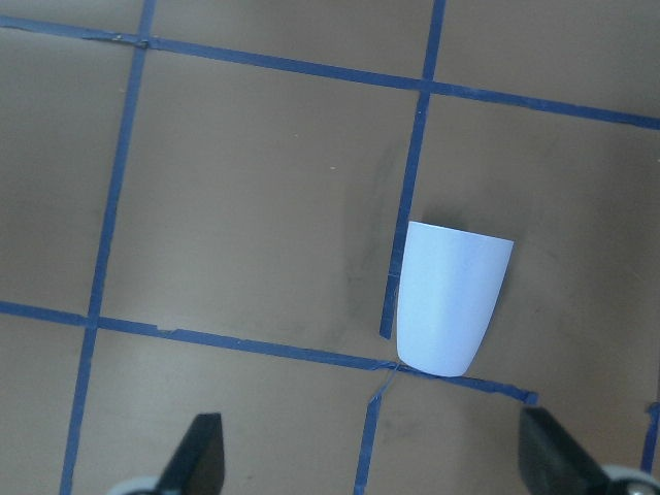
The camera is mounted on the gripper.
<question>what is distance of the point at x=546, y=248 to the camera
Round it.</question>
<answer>40 cm</answer>
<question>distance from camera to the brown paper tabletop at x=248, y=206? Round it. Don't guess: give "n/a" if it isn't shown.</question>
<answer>40 cm</answer>
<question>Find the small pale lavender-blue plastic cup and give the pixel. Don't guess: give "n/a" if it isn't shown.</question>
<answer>x=451, y=298</answer>
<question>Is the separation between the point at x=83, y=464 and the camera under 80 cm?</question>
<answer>Yes</answer>
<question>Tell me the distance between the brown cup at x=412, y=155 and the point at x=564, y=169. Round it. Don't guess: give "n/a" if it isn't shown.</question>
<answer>n/a</answer>
